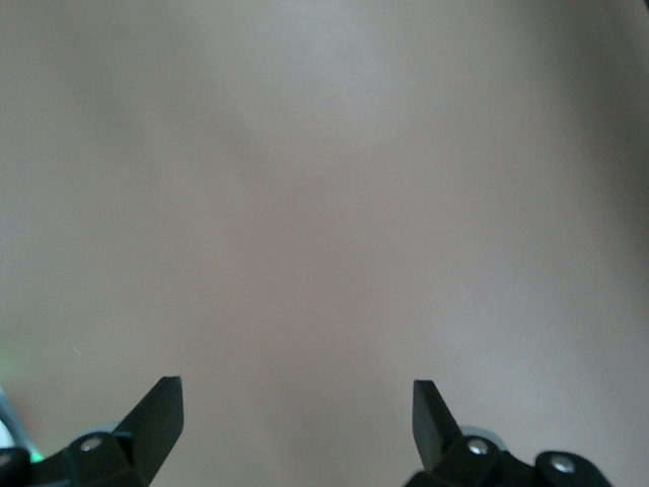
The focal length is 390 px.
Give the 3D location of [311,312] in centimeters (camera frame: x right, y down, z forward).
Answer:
(-1.9, 8.4, 48.6)

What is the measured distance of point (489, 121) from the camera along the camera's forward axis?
0.45m

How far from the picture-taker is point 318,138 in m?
0.46

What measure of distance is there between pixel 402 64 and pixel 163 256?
0.37m

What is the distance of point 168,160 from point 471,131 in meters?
0.36

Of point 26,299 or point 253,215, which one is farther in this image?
point 26,299

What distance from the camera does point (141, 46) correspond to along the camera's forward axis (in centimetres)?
46.5

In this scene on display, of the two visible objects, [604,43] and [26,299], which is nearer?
[604,43]

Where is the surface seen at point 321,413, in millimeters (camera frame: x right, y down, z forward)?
(-6, 215, 499)

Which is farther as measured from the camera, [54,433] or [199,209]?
[54,433]

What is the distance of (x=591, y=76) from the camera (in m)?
0.43

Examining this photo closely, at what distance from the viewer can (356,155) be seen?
0.46 meters

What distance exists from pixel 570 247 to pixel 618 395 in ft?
0.63

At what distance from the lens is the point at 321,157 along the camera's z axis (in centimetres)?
46.5

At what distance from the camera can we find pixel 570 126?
43.9 cm

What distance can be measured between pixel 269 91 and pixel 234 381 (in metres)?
0.36

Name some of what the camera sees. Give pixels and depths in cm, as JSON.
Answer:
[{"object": "table", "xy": [325, 203], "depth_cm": 47.1}]

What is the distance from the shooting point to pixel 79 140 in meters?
0.48
